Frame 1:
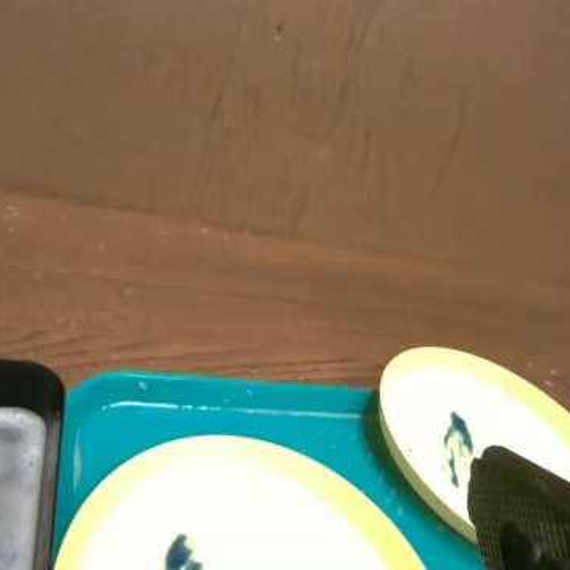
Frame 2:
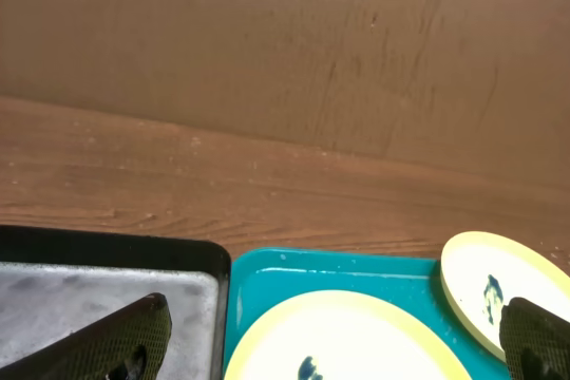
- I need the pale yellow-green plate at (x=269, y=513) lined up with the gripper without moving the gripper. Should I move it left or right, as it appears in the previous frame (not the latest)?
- Left.
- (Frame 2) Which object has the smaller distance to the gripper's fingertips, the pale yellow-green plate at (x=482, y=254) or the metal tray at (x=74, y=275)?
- The metal tray.
